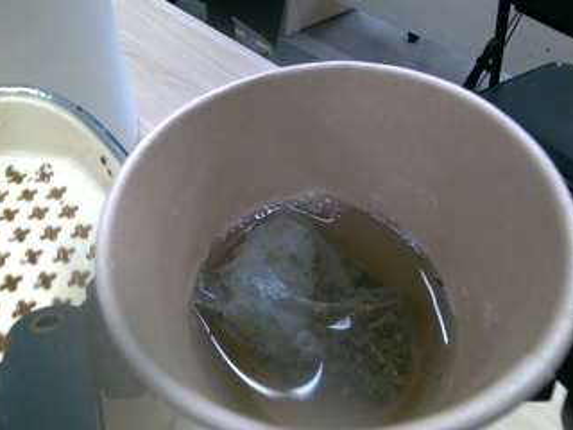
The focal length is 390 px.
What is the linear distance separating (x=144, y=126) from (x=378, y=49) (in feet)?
5.722

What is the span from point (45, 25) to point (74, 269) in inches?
6.12

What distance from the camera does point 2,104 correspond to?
0.156m

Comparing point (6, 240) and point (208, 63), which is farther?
point (208, 63)

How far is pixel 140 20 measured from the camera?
0.483 meters

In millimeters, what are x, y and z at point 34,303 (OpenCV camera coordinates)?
(-84, 30, 127)

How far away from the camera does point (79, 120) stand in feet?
0.490

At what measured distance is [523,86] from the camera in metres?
0.876

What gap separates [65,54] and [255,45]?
153.7 cm

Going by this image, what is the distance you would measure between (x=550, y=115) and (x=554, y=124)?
1.25 inches

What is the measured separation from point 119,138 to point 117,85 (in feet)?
0.129

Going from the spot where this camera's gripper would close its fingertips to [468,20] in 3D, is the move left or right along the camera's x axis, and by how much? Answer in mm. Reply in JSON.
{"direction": "right", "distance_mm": 616}

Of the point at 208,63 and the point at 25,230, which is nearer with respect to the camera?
the point at 25,230

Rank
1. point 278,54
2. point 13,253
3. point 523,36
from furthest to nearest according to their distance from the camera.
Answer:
point 278,54 → point 523,36 → point 13,253

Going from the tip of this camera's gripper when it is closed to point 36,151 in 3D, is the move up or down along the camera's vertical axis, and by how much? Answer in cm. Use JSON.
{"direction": "up", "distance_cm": 3.4}

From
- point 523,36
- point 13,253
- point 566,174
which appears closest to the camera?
point 13,253

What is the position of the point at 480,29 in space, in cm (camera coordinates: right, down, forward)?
(65.4, -62.5, 132.1)

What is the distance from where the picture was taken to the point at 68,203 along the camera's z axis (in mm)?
153

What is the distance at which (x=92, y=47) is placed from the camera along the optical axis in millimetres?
237

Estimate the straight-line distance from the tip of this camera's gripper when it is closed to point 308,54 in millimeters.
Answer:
1815

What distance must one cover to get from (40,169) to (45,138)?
0.013 m

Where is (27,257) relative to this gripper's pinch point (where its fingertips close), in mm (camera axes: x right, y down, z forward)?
(-99, 9, 25)

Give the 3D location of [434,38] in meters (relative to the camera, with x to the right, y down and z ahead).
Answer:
(0.551, -0.660, 1.462)

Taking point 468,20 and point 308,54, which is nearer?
point 468,20

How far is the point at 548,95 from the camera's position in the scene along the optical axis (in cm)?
85.3

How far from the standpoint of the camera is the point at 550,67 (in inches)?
37.12

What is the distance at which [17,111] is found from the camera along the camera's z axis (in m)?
0.158
